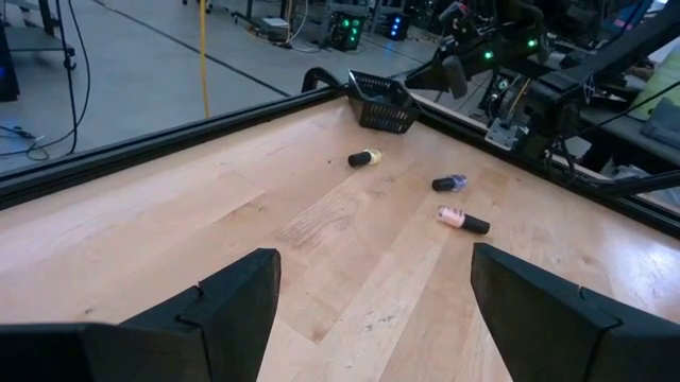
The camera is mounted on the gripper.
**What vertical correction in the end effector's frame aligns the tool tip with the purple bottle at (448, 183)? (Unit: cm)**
Down 9.1 cm

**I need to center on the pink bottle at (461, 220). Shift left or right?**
Right

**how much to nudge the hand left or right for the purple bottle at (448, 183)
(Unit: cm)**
Right 13.5 cm

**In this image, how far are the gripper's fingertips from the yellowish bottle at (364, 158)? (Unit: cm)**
36.5 cm

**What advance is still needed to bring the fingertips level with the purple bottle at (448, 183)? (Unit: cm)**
35.5 cm

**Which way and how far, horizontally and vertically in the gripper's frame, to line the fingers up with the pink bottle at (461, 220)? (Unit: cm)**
Right 12.9 cm / down 11.1 cm

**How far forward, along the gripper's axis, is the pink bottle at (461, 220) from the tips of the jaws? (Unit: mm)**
274 mm

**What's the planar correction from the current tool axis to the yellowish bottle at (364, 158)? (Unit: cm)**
Right 1.8 cm / down 5.8 cm

